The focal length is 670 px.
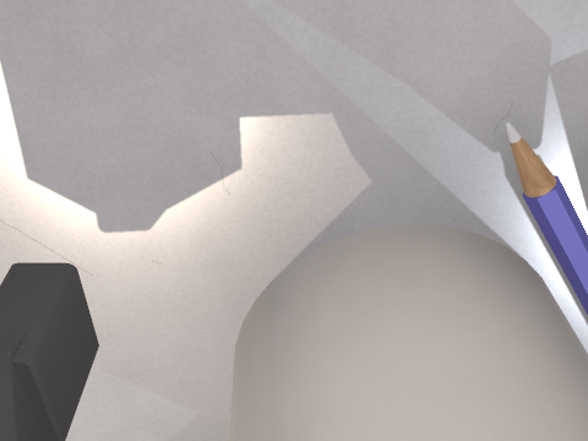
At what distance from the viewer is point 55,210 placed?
13.2cm

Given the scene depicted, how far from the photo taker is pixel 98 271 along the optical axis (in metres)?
0.139

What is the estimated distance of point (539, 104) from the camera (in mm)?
123

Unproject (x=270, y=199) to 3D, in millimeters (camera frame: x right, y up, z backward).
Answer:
(-5, 4, -132)

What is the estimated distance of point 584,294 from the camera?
139 mm

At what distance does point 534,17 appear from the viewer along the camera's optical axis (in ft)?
0.378

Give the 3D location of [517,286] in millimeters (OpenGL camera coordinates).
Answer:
(42, -12, -125)

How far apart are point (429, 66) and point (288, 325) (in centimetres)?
5.4

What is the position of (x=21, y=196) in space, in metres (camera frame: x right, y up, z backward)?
(-0.052, 0.005, -0.130)

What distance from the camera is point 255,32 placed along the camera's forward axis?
0.115 m

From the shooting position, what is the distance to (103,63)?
0.117m

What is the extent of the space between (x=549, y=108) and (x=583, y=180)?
1.9 cm

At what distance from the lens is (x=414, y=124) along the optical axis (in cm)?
12.5

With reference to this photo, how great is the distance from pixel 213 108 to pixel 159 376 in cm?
6.7

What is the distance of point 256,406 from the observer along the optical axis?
117mm

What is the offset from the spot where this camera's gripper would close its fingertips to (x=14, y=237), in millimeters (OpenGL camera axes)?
(-70, 11, -26)

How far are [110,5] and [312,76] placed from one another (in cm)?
3.6

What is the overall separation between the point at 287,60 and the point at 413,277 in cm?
4.5

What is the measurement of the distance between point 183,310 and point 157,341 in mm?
11
